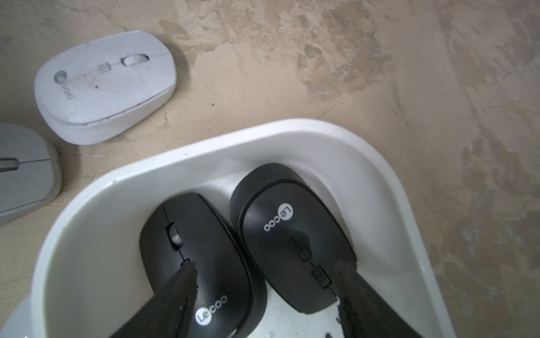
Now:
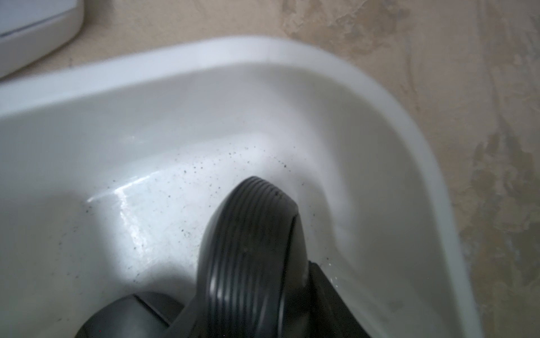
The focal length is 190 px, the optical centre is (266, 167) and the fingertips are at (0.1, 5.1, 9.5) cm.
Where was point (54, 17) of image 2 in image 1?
[160, 93]
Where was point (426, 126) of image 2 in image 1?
[416, 136]
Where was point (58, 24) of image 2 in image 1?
[161, 97]
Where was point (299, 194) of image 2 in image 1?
[318, 190]
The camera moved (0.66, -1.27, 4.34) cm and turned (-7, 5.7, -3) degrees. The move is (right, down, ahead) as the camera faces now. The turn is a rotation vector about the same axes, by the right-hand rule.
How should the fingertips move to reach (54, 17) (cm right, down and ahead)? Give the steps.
Match in image 1: (160, 93)
Lens distortion: small
Without the rotation = (160, 93) rotated by (7, -5.7, 3) degrees = (131, 52)
Disparity in x = 131 − 54 = 77 px
Pixels from centre = 131 − 266 = -135 px
Depth = (focal length × move right − pixels from centre × move ahead) ÷ disparity = (190 × 0.66 − (-135) × 4.34) ÷ 77 = (125.4 − (-585.9)) ÷ 77 = 711.3 ÷ 77 = 9.2 cm
Right of the camera ≈ -10.4 cm
Down from the camera ≈ -6.8 cm
From the fingertips = (right, down, depth) − fingertips = (-10.4, -6.8, 9.2) − (0.1, 5.1, 9.5) = (-10.5, -11.9, -0.3) cm
Between the fingers? no
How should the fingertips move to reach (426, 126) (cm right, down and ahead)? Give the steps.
Match in image 1: (416, 136)
Lens distortion: small
Without the rotation = (416, 136) rotated by (7, -5.7, 3) degrees = (392, 122)
Disparity in x = 392 − 426 = -34 px
Pixels from centre = 392 − 266 = 126 px
Depth = (focal length × move right − pixels from centre × move ahead) ÷ disparity = (190 × 0.66 − 126 × 4.34) ÷ (-34) = (125.4 − 546.84) ÷ (-34) = -421.44 ÷ (-34) = 12.4 cm
Right of the camera ≈ 10.5 cm
Down from the camera ≈ -2.5 cm
From the fingertips = (right, down, depth) − fingertips = (10.5, -2.5, 12.4) − (0.1, 5.1, 9.5) = (10.4, -7.6, 2.9) cm
Between the fingers? no
